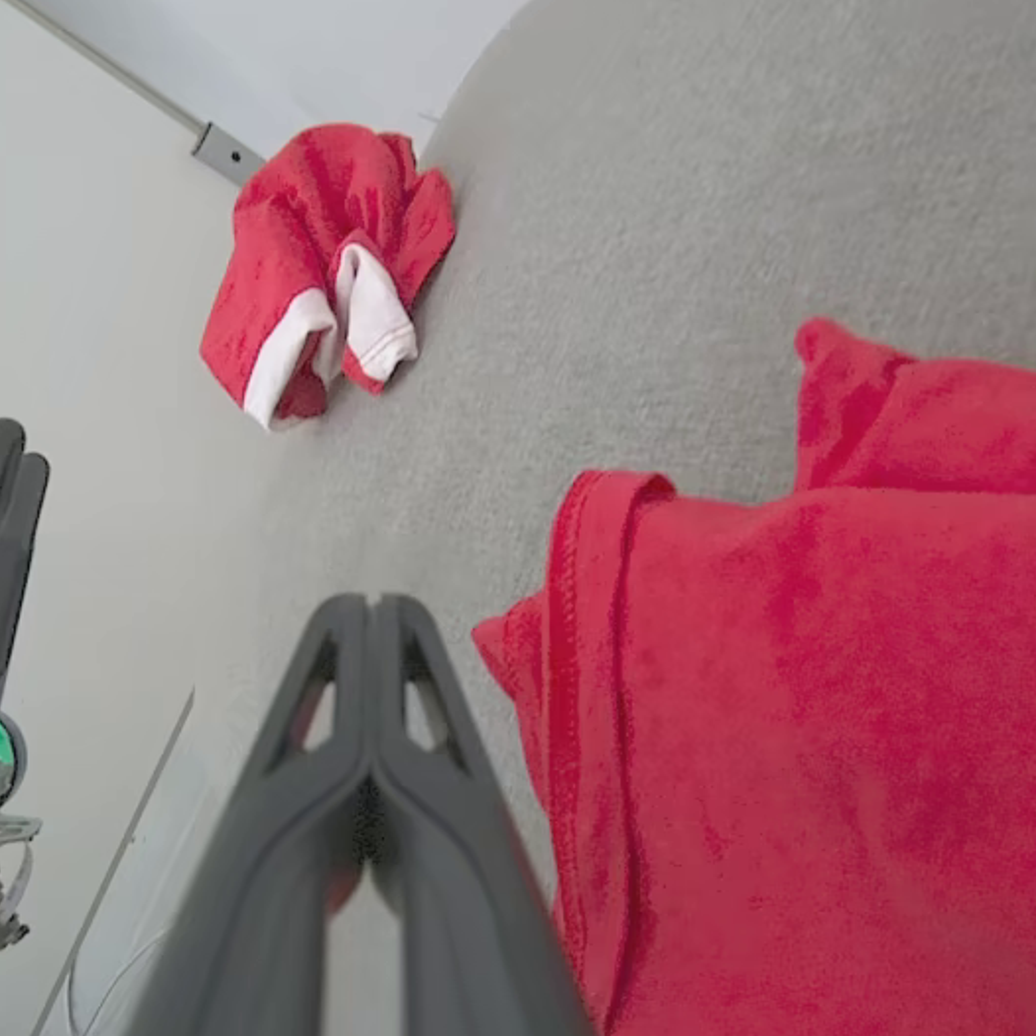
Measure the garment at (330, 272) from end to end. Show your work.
Physical span ~ 14.1 cm
Opposite edges: (295, 417), (366, 129)
Apparent span = sqrt((366 - 295)**2 + (417 - 129)**2) = 297 px
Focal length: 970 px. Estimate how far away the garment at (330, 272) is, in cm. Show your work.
Distance = focal length * physical span / apparent span = 970 * 14.1 / 297 = 46.1 cm
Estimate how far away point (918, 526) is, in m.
0.158
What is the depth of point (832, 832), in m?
0.168
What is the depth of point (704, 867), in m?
0.190
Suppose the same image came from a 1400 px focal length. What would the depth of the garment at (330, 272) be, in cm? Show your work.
Distance = focal length * physical span / apparent span = 1400 * 14.1 / 297 = 66.5 cm
